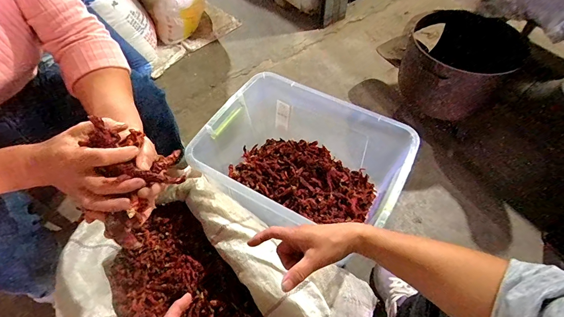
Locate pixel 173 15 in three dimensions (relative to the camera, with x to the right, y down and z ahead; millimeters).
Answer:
(-470, -620, 1369)

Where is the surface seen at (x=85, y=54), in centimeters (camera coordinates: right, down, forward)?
(-31.6, -16.7, 50.9)

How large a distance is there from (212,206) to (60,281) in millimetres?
311

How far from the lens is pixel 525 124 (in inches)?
38.54

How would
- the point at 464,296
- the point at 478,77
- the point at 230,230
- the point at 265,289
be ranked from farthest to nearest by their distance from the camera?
the point at 478,77 → the point at 230,230 → the point at 265,289 → the point at 464,296

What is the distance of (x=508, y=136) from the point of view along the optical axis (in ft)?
3.485

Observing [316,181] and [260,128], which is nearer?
[316,181]

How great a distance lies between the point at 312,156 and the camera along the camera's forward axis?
3.128ft

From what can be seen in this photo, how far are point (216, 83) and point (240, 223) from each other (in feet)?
2.571

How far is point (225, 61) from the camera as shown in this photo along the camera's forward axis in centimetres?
141.7

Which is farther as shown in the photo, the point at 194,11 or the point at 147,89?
the point at 194,11

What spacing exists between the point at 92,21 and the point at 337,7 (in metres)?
1.204

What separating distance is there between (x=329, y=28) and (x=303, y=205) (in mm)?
998

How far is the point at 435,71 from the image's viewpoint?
883 millimetres

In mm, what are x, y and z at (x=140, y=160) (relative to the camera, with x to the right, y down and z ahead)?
(-177, 3, 395)

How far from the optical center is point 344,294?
28.65 inches

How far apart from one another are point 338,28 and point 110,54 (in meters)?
1.211

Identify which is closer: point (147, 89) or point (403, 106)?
point (147, 89)

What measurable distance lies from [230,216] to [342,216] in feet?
1.012

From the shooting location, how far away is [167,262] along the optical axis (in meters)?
0.747

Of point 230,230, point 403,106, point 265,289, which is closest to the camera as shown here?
point 265,289

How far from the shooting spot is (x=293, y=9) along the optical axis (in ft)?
5.138

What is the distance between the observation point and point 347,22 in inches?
59.79
